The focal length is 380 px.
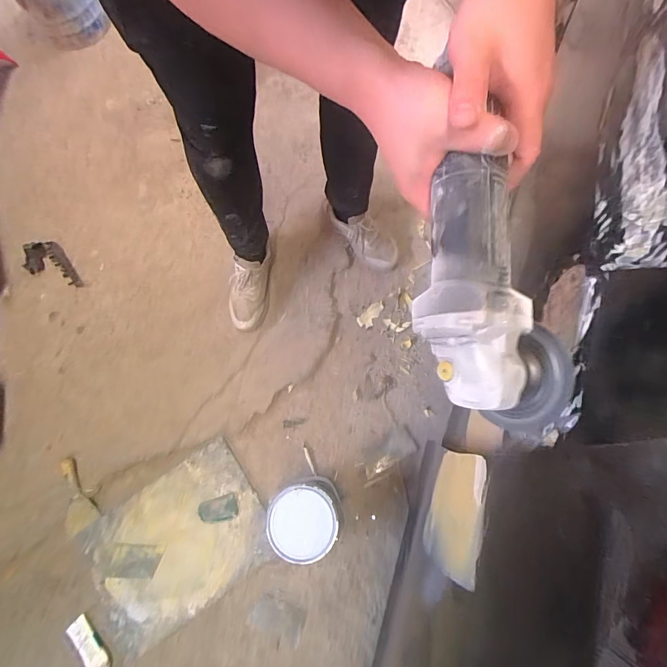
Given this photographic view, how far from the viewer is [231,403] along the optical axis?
103.0cm

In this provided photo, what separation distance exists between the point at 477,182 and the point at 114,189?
1.31 m

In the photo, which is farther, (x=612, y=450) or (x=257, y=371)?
(x=257, y=371)

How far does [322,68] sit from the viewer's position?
11.26 inches

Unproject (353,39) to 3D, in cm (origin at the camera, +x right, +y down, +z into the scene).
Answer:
(1.5, -21.6, 27.7)

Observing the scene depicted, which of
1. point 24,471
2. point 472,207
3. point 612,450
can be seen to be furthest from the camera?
point 24,471

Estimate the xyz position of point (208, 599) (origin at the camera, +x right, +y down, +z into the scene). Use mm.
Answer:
(-304, 646, 915)

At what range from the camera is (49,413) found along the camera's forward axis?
102.0 cm

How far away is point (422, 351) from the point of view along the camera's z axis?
105.0cm

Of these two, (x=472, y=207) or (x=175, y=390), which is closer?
(x=472, y=207)

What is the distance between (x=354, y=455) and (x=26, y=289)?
1097mm

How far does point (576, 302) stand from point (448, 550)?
0.24 meters

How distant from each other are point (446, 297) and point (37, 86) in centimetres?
181.1

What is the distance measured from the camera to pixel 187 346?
107.7 cm

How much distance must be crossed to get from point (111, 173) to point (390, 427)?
1.21 metres

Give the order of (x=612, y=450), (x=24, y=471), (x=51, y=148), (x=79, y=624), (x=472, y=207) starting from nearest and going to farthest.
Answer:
(x=612, y=450) → (x=472, y=207) → (x=79, y=624) → (x=24, y=471) → (x=51, y=148)

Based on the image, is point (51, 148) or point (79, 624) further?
point (51, 148)

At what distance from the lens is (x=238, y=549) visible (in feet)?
3.07

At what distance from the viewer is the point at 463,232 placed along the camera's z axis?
27.3 cm

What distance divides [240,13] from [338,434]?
2.906 feet

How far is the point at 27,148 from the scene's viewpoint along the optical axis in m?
1.25

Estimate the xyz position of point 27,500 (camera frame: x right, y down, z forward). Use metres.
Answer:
(-0.815, 0.445, 1.003)

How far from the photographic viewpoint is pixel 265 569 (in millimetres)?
925
